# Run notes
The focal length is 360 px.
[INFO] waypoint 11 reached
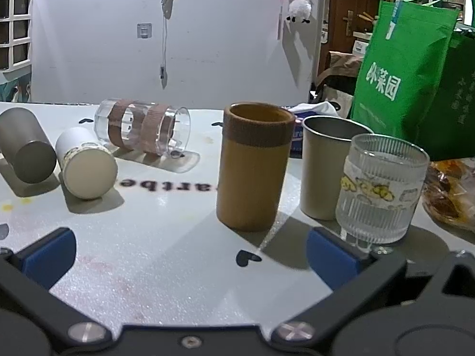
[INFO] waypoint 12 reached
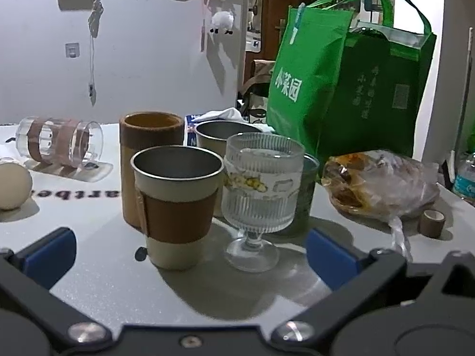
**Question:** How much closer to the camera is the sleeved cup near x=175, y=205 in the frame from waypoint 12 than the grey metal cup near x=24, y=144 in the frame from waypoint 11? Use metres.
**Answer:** 0.107 m

